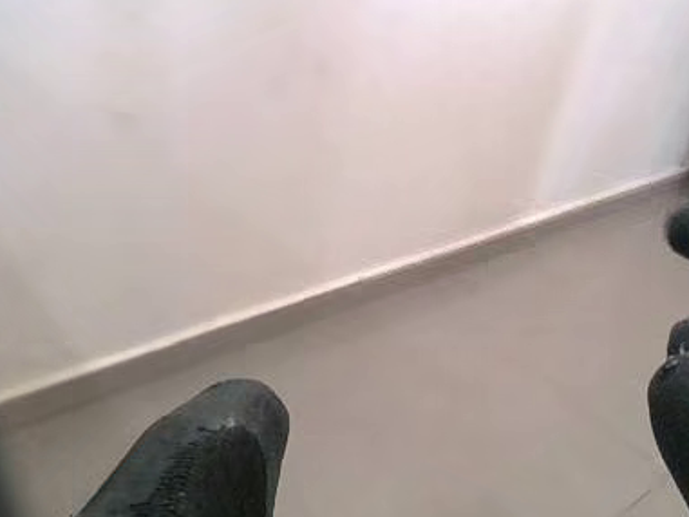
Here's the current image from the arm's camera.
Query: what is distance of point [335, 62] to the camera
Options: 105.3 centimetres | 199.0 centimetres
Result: 105.3 centimetres
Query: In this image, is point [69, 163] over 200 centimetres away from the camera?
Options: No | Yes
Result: No
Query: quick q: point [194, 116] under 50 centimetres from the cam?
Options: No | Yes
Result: No
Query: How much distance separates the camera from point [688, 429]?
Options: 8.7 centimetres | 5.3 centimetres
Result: 8.7 centimetres
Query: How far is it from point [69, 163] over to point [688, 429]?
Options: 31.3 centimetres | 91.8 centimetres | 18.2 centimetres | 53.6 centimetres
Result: 91.8 centimetres
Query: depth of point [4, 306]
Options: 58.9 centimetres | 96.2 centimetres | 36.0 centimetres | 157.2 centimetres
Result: 96.2 centimetres
